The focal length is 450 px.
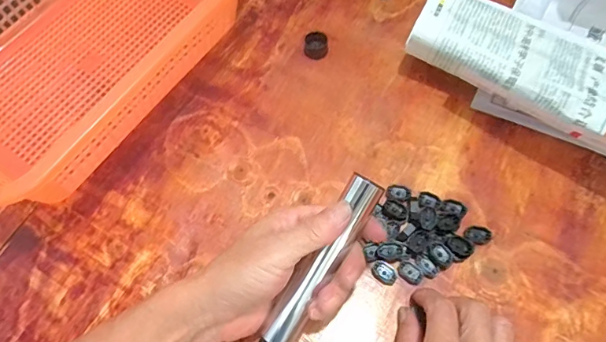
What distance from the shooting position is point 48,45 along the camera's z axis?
49.0 centimetres

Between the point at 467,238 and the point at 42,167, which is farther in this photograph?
the point at 467,238

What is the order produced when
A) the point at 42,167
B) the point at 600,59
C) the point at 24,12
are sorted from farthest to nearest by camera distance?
the point at 24,12, the point at 600,59, the point at 42,167

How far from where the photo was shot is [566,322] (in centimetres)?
36.3

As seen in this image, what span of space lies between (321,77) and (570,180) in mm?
258

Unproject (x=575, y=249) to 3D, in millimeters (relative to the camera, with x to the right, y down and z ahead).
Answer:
(235, 67, 387)

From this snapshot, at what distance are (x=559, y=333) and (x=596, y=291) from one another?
0.165 ft

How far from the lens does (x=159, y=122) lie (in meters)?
0.455

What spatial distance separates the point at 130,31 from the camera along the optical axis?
508mm

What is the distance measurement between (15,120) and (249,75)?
241mm

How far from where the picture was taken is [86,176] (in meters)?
0.426

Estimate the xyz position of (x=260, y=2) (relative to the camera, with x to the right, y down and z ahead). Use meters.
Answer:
(-0.050, -0.194, 0.519)

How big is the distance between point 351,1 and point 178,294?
0.374 m

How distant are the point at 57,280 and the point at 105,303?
0.164ft

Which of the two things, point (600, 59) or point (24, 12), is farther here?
point (24, 12)

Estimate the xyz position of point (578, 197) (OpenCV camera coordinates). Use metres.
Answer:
(0.251, 0.024, 0.409)

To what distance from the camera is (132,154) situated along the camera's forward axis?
1.449 feet

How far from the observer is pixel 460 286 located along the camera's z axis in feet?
1.235

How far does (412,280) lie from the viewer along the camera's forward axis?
378 mm

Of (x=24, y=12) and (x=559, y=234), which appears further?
(x=24, y=12)

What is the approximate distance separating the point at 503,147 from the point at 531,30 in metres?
0.113

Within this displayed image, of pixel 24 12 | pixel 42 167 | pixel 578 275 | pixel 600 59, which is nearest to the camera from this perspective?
pixel 42 167

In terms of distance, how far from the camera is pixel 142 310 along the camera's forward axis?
1.027 feet
